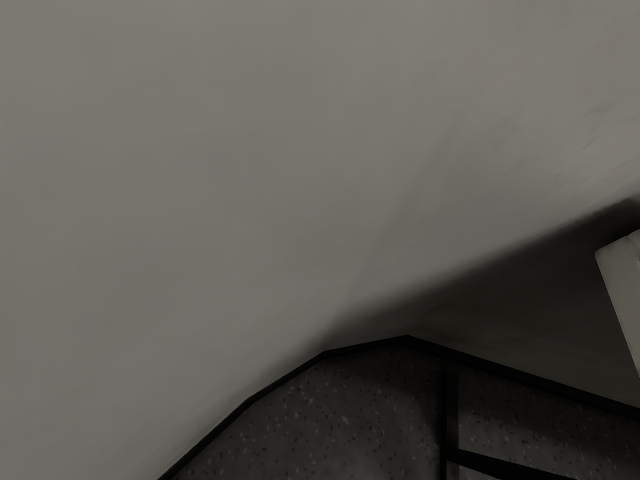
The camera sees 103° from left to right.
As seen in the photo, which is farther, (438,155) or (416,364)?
(416,364)

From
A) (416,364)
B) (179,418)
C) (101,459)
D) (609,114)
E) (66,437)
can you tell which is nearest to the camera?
(609,114)

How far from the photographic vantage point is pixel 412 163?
0.603ft

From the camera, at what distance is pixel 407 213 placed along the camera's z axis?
0.850 ft

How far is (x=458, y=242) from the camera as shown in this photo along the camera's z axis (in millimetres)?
344

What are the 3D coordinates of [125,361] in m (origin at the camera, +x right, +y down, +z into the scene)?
(-0.146, 0.091, 0.192)

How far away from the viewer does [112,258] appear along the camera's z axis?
11.1cm

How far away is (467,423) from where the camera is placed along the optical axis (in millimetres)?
933

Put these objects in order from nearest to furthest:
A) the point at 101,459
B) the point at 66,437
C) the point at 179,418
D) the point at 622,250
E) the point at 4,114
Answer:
1. the point at 4,114
2. the point at 66,437
3. the point at 101,459
4. the point at 622,250
5. the point at 179,418

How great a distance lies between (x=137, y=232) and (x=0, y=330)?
74 mm

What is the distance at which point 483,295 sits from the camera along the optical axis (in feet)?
2.01

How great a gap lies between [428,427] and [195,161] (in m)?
1.16

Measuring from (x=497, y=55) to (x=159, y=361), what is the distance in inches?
12.91

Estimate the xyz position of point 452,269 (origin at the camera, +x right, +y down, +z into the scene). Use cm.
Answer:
(22.5, 5.0, 43.4)

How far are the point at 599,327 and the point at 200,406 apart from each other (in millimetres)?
874

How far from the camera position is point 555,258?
0.45m

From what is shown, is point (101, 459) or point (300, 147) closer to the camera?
point (300, 147)

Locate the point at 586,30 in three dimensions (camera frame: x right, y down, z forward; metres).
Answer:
(0.145, -0.114, 0.139)

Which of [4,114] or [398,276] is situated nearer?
[4,114]

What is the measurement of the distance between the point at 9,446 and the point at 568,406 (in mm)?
1524

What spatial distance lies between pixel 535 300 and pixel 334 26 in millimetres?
711

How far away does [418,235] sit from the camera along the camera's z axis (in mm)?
304

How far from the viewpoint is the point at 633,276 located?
322mm
